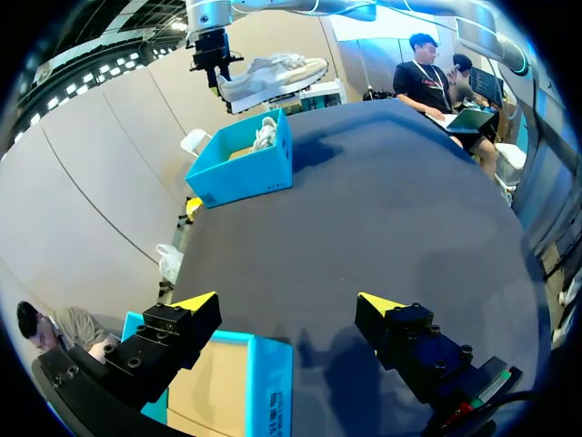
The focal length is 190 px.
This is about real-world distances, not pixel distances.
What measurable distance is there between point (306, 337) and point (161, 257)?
1716 mm

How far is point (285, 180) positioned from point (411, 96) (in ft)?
4.41

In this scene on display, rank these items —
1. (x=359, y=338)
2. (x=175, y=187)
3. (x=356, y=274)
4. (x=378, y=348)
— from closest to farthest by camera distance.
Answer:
(x=378, y=348) → (x=359, y=338) → (x=356, y=274) → (x=175, y=187)

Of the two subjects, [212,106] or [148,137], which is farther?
[212,106]

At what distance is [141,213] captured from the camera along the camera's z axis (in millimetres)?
1353

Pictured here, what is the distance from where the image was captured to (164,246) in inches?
54.03

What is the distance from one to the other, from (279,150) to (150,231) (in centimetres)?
158.1

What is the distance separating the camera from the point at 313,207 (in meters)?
0.47

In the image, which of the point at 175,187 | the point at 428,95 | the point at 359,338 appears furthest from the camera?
the point at 175,187

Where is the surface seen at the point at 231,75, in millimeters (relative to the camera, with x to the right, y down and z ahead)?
(-760, -1956, 1903)

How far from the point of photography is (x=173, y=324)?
59 mm

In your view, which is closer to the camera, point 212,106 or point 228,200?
point 228,200

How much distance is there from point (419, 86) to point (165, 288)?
266.0 cm

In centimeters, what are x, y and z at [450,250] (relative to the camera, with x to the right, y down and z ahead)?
(32.8, 5.6, 28.5)

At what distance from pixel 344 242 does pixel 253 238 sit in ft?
0.72

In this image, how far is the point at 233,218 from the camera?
0.54 meters

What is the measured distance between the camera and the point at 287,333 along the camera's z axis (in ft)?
0.99

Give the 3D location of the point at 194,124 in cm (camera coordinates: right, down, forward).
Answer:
(-125.8, -131.3, 208.8)

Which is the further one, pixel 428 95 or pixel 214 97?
pixel 214 97

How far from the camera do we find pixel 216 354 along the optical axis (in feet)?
0.97

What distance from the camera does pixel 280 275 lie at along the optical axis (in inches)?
15.04

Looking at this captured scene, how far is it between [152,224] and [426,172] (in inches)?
77.65

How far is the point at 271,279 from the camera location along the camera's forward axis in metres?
0.38
